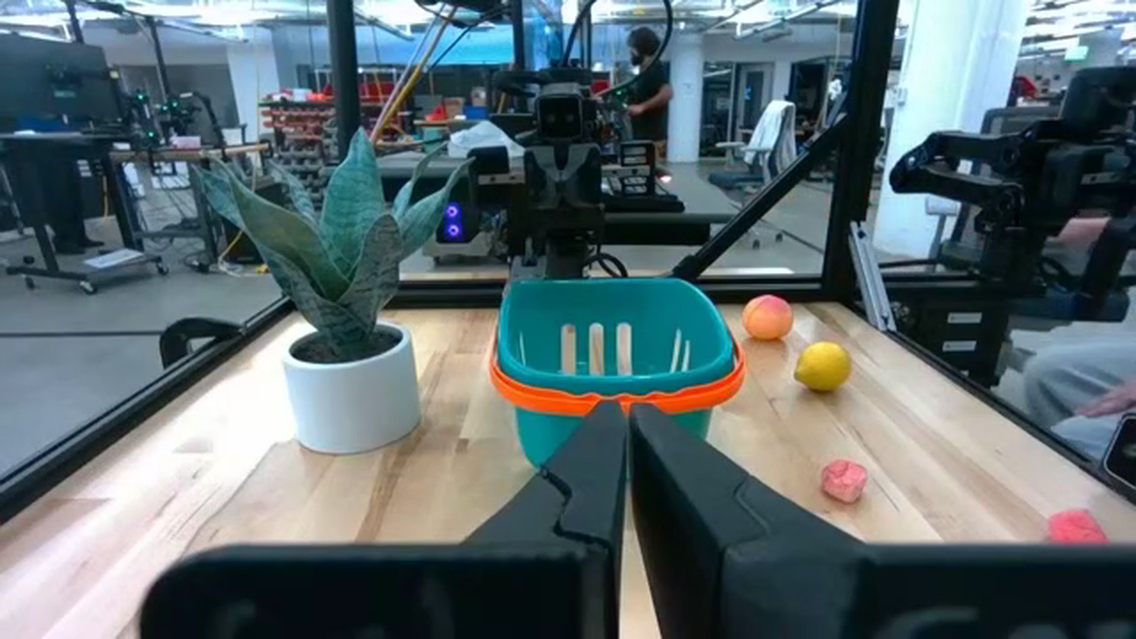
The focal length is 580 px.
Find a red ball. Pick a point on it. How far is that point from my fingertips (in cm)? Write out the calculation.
Where the fingertips would meet: at (626, 425), depth ≈ 11.0 cm
Red ball: at (767, 316), depth ≈ 62.3 cm
Ahead = object depth - fingertip depth = 62.3 - 11.0 = 51.3 cm
Right of the fingertips ≈ 20.1 cm
Down from the fingertips ≈ -2.8 cm
Straight-line distance = √(ahead² + right² + down²) = √(51.3² + 20.1² + (-2.8)²) = 55.2 cm
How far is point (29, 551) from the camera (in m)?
0.333
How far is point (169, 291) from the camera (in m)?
3.123
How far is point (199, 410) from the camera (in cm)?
49.2
